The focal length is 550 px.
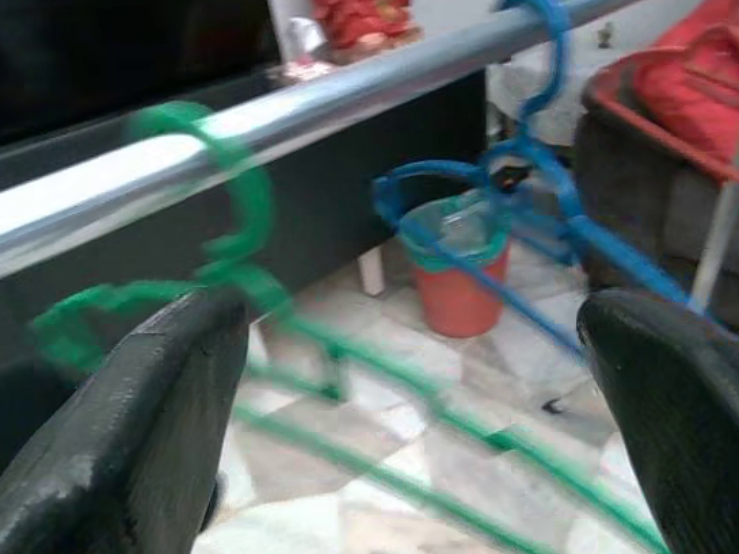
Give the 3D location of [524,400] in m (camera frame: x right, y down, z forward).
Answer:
(0.315, 0.251, 1.101)

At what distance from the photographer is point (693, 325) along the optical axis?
76mm

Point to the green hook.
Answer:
(256, 207)

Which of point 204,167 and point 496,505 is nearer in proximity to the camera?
point 204,167

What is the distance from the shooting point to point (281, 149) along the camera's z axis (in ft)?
0.672

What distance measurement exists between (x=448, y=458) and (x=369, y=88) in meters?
0.912

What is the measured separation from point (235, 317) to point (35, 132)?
1067 millimetres

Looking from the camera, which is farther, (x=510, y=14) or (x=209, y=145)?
(x=510, y=14)

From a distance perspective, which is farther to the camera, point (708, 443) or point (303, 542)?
point (303, 542)

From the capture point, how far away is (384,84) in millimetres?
219

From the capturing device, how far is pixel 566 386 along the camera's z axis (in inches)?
44.03

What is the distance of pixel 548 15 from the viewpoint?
9.85 inches

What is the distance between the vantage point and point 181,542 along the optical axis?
0.250ft

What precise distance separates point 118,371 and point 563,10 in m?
0.261

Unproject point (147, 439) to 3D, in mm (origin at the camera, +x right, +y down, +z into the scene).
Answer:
(-25, 18, 63)

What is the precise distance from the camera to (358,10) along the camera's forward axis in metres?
1.282

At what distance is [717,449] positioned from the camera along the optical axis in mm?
65

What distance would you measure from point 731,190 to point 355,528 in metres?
0.764
